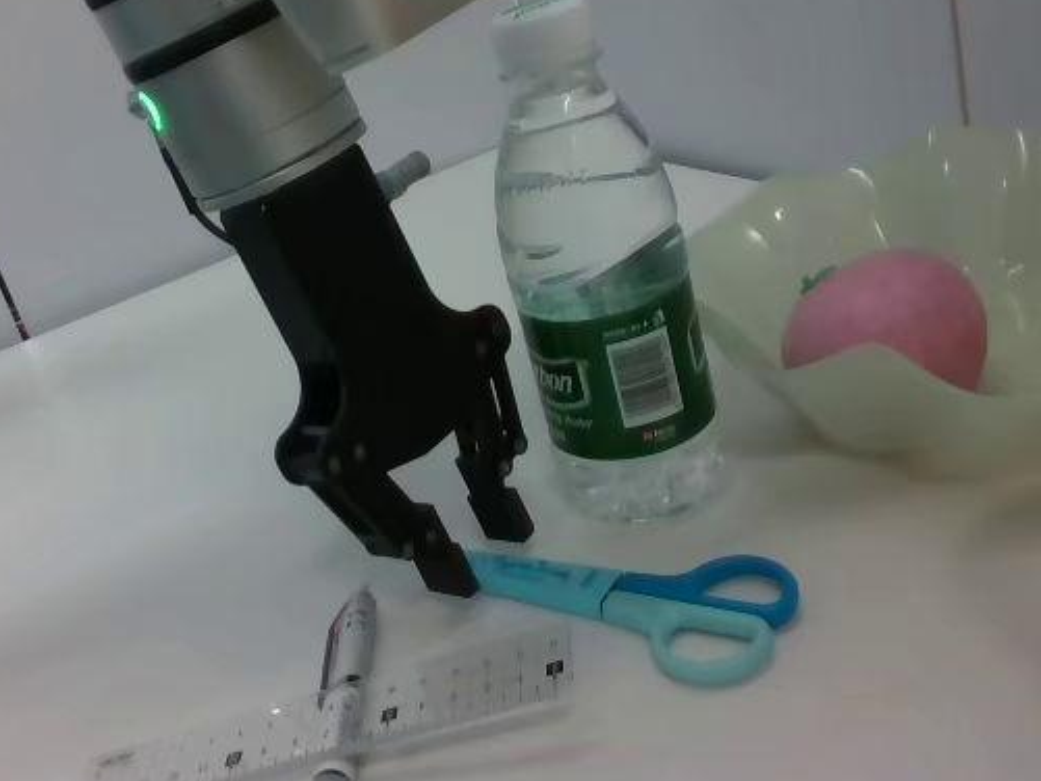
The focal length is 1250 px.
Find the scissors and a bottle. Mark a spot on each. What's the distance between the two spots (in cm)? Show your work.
Scissors: pixel (655, 605), depth ≈ 39.0 cm
Bottle: pixel (591, 235), depth ≈ 38.9 cm
Offset across the image ≈ 11.6 cm
Depth offset = 39.0 - 38.9 = 0.1 cm
Total distance = √(offset across the image² + depth offset²) = √(11.6² + 0.1²) = 11.6 cm
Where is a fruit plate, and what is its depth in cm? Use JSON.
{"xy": [954, 194], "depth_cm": 52.4}
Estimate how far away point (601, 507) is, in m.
0.44
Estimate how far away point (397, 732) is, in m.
0.37
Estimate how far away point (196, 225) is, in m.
0.86
